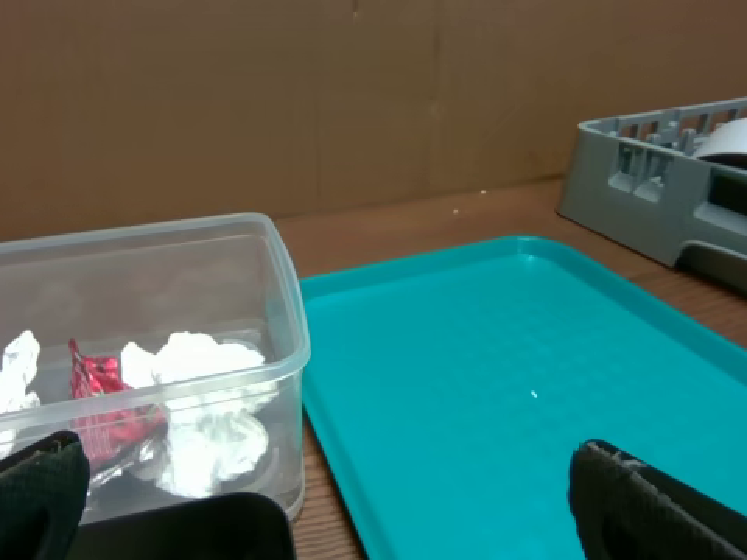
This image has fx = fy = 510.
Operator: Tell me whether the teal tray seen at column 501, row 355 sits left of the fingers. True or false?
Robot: False.
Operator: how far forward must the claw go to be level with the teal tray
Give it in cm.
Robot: 24.5 centimeters.
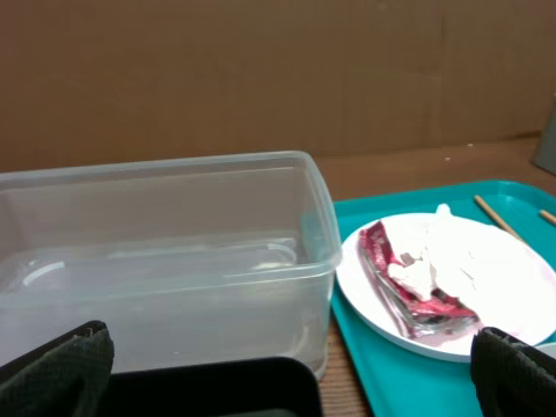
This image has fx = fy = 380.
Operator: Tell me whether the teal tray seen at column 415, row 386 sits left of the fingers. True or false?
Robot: False.
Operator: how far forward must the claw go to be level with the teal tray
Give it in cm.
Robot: 10.9 centimeters.
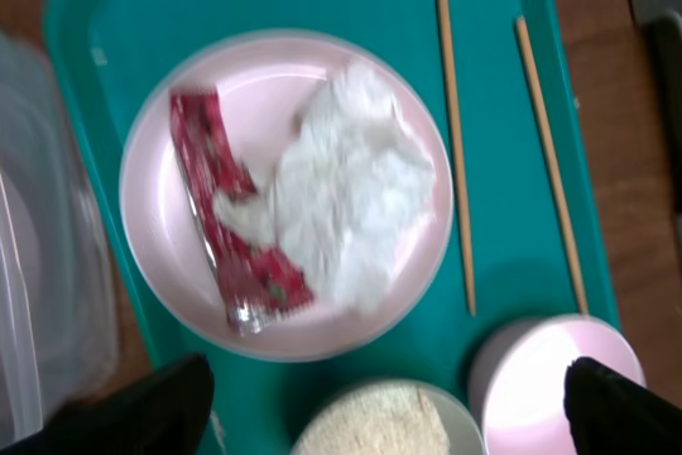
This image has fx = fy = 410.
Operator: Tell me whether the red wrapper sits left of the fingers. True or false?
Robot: True.
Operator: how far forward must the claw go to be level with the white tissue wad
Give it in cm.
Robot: 15.0 centimeters.
